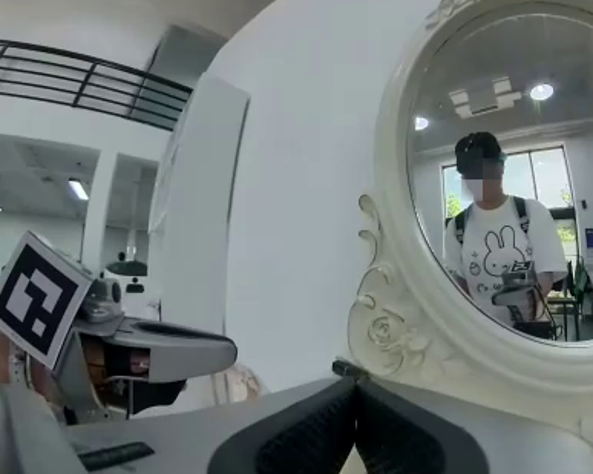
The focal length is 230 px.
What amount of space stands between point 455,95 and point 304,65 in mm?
611

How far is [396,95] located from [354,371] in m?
0.477

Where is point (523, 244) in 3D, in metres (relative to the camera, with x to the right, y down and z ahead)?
(0.270, 0.003, 0.195)

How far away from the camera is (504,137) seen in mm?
229

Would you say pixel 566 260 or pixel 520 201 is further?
pixel 520 201

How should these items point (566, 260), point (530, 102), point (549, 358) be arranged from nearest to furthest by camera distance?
point (549, 358), point (566, 260), point (530, 102)

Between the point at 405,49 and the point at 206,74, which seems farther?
the point at 206,74

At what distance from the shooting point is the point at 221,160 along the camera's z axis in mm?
1002

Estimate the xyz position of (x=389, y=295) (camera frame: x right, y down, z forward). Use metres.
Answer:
(0.139, 0.088, 0.322)

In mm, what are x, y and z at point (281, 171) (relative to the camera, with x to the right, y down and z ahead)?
(-50, -199, 708)

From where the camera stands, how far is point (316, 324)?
1.619 feet

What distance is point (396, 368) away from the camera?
28.7 centimetres

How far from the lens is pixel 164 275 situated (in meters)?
0.830

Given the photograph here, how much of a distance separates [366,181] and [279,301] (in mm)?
388

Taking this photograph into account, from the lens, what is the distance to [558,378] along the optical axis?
11.3 centimetres

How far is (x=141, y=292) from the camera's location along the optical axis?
77.65 inches

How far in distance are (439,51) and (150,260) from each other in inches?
69.22

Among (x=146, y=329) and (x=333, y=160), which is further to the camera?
(x=333, y=160)

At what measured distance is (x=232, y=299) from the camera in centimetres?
89.2

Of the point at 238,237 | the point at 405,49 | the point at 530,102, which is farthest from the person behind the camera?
the point at 238,237

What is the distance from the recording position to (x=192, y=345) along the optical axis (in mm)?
161

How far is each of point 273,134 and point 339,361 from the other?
0.733 m

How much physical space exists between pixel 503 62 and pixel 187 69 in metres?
4.960
